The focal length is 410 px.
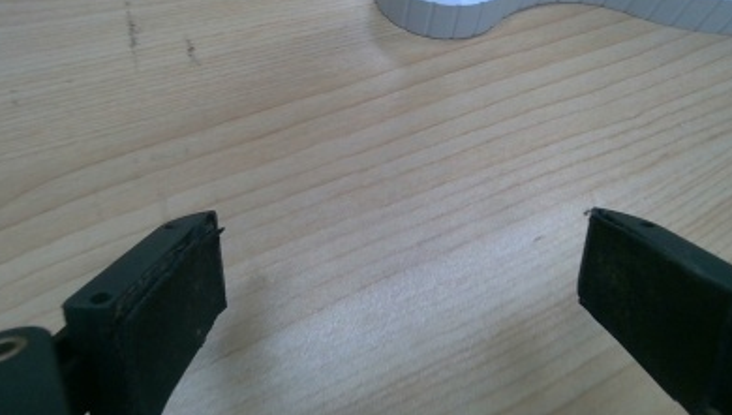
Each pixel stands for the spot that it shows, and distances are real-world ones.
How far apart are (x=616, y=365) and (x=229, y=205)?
116 mm

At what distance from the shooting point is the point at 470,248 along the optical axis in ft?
0.394

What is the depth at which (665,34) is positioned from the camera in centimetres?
17.0

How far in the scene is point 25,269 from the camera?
11.1cm

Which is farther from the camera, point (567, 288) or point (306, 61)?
point (306, 61)

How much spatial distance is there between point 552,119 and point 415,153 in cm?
5.2

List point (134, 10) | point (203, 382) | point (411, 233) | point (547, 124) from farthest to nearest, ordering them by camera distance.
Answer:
point (134, 10)
point (547, 124)
point (411, 233)
point (203, 382)

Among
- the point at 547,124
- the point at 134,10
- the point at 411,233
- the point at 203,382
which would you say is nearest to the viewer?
the point at 203,382

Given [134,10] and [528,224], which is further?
[134,10]

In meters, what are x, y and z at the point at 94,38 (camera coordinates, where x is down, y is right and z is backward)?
(-0.066, -0.106, -0.156)

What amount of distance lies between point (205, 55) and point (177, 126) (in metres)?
0.035

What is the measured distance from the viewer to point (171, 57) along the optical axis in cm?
15.3

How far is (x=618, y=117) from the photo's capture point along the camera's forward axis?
0.147m

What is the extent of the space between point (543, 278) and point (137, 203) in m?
0.122

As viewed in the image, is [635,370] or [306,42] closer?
[635,370]

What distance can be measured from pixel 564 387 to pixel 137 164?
5.48 inches

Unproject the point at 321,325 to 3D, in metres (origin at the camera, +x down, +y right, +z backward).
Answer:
(0.031, -0.012, -0.108)

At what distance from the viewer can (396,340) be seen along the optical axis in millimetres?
107

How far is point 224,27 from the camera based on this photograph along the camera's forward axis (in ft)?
0.531

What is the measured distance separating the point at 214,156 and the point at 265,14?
73 millimetres

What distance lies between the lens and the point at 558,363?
0.106 m

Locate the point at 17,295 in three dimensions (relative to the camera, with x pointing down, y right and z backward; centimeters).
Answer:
(2.4, -9.4, -10.7)

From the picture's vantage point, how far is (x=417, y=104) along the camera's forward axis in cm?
14.6
